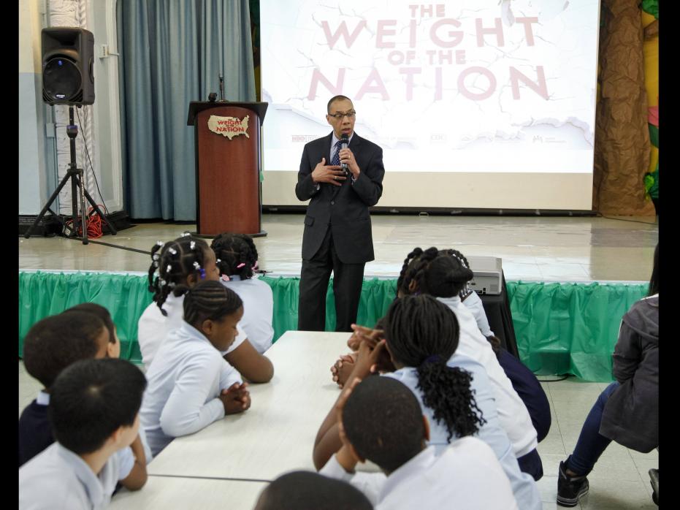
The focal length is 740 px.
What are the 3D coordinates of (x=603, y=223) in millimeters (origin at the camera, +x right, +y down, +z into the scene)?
(2490, -293, 6992)

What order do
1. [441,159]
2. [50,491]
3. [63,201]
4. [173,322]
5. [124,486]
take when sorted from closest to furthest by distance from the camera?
1. [50,491]
2. [124,486]
3. [173,322]
4. [63,201]
5. [441,159]

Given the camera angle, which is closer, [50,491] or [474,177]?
[50,491]

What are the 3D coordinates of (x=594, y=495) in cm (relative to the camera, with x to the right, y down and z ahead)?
(83, 78, 242)

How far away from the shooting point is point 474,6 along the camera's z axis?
708cm

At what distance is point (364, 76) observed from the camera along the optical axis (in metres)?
7.25

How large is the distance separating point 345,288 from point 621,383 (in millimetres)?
1567

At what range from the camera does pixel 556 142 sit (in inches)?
284

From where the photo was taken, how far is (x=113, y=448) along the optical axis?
104cm

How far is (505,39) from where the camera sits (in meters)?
7.12

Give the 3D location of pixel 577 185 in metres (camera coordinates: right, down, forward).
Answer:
(2.36, -0.69, 7.37)

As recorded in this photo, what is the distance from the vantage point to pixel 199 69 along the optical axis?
7.47 m

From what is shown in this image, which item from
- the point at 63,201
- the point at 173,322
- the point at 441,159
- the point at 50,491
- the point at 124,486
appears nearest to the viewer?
the point at 50,491

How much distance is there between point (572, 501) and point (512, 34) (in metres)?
5.65

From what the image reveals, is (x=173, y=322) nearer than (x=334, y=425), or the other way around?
(x=334, y=425)

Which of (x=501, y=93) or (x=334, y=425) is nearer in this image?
(x=334, y=425)

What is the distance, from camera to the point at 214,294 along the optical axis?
1.77 m

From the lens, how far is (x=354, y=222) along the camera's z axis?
137 inches

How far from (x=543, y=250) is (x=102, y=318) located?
4.42 metres

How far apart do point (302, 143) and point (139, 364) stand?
13.5 ft

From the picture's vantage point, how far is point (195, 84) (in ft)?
24.2

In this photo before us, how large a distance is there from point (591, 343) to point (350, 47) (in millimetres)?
4589

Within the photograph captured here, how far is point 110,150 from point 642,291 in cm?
502
